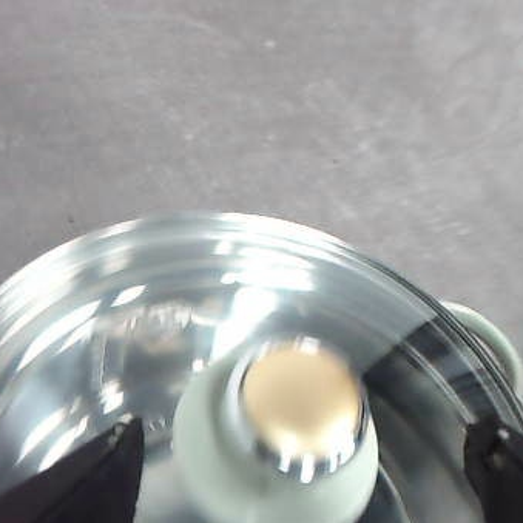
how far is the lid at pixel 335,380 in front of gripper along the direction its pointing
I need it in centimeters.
~8.5 centimeters
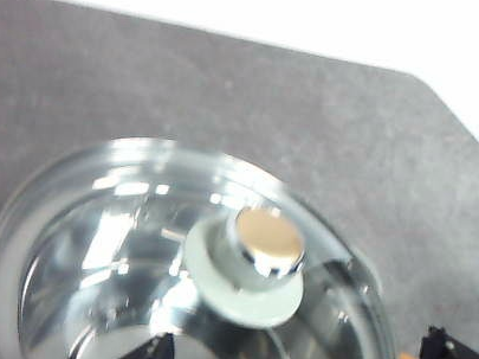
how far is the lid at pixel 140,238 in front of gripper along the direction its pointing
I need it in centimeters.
~22.6 centimeters
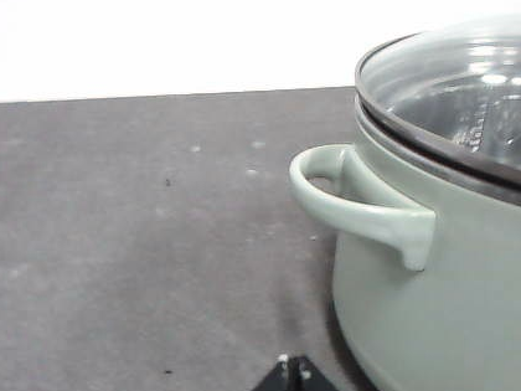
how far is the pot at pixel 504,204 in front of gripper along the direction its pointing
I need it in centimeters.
~5.9 centimeters
